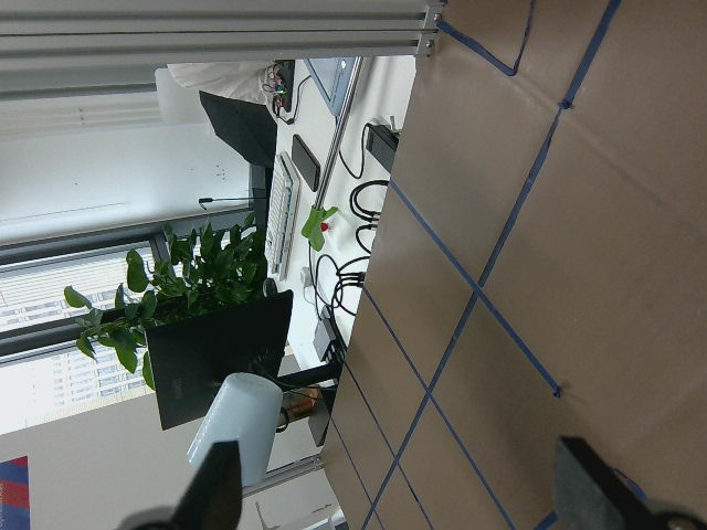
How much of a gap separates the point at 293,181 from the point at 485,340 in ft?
2.715

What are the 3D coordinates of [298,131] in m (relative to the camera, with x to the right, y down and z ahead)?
(-0.142, -0.331, 1.278)

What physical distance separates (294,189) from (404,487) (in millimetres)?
774

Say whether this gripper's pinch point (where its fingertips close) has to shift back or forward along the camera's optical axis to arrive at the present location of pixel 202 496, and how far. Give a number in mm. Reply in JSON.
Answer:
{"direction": "back", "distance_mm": 45}

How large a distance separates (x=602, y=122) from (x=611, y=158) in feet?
0.106

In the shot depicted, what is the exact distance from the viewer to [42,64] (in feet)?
1.474

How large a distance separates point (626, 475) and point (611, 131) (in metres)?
0.325

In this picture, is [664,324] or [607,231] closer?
[664,324]

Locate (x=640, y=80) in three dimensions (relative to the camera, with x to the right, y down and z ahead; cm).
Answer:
(22.5, -14.7, 40.5)

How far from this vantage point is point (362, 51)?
1.893 feet

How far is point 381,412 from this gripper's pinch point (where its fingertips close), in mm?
861

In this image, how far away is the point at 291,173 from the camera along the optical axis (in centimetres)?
134.7

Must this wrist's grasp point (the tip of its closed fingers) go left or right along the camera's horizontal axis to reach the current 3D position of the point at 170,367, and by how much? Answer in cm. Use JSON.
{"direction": "left", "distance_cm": 40.4}

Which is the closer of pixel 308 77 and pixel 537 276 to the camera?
pixel 537 276

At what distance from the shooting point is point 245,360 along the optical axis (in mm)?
1201

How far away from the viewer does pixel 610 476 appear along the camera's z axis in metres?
0.120

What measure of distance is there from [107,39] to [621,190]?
47.0 centimetres

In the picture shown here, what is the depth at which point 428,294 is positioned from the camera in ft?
2.469

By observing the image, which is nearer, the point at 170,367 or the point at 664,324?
the point at 664,324

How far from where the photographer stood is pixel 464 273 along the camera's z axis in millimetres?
663

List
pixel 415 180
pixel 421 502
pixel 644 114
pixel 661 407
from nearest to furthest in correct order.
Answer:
1. pixel 644 114
2. pixel 661 407
3. pixel 415 180
4. pixel 421 502

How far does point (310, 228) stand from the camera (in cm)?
108.9

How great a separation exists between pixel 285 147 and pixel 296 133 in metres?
0.103

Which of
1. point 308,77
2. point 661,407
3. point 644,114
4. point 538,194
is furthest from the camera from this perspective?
point 308,77

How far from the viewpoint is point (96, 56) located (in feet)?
1.521

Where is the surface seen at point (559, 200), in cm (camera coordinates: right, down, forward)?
(19.9, -6.3, 50.1)

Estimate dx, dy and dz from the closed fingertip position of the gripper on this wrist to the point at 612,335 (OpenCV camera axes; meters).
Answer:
(0.227, 0.007, 0.317)
